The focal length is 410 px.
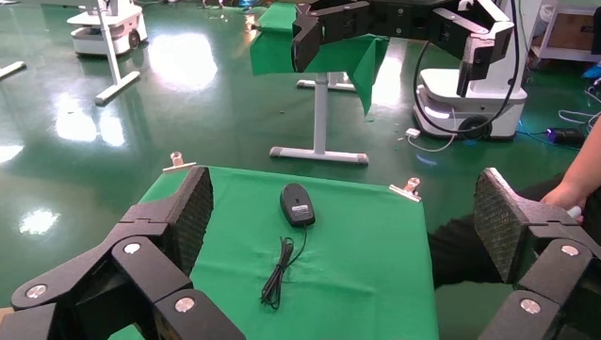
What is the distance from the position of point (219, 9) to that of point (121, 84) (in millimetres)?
2130

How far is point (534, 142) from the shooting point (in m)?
2.324

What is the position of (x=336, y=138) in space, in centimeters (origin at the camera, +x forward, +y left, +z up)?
(230.4, -20.6, 17.6)

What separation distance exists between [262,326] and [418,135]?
194.9 cm

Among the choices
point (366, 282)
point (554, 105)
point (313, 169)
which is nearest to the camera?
point (366, 282)

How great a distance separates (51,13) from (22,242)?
333.8 centimetres

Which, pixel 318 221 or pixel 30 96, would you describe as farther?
pixel 30 96

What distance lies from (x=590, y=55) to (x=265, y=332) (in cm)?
346.8

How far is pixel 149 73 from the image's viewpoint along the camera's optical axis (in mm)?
2978

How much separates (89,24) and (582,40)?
12.235 ft

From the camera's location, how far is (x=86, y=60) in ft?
10.335

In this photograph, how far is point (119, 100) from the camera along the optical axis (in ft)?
8.676

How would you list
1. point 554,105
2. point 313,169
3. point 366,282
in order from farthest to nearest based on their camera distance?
point 554,105 > point 313,169 > point 366,282

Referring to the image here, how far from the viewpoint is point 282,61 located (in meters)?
1.678

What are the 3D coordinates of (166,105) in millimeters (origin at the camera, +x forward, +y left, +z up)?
(2601, 841, 404)

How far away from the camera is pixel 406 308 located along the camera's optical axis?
63.2cm

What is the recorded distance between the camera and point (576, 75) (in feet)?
10.509

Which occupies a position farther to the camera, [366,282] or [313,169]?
[313,169]

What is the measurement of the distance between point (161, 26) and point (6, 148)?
6.927 ft

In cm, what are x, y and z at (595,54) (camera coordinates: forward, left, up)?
(293.1, -221.4, 86.9)

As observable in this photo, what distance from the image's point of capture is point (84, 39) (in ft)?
10.238

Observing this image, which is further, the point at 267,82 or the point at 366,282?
the point at 267,82

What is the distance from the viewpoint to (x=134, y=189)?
6.360 ft
